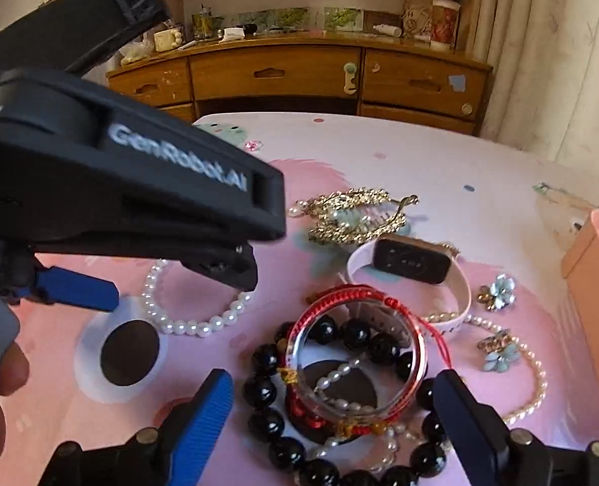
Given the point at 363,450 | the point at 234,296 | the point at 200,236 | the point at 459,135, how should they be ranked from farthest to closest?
the point at 459,135 → the point at 234,296 → the point at 363,450 → the point at 200,236

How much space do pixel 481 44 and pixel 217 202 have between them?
3.375 ft

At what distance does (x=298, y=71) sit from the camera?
75.3 cm

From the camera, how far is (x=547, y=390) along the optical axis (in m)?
0.110

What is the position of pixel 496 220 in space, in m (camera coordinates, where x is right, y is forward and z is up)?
(0.157, 0.214, 0.024)

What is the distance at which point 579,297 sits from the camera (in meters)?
0.144

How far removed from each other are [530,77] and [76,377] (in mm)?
808

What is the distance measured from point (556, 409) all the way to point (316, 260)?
0.165 m

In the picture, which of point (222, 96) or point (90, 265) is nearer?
point (90, 265)

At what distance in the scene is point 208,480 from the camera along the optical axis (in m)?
0.097

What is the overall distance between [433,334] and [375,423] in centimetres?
5.1

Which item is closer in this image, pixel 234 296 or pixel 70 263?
pixel 234 296

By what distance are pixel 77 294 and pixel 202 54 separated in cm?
85.8

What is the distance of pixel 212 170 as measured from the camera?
7.2 centimetres

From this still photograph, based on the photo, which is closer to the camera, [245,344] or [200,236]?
[200,236]

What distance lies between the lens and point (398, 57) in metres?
0.669

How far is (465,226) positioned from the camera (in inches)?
8.15

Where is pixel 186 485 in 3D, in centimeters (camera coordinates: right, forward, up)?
(-3.1, 5.5, -5.8)

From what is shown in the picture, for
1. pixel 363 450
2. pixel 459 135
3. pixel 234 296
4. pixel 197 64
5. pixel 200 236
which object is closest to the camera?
pixel 200 236

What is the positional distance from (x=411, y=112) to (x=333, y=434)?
84.0cm

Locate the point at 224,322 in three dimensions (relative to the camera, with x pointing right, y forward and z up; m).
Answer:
(-0.039, 0.154, -0.040)

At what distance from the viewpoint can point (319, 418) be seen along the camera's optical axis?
10.7cm

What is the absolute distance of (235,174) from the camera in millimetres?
77
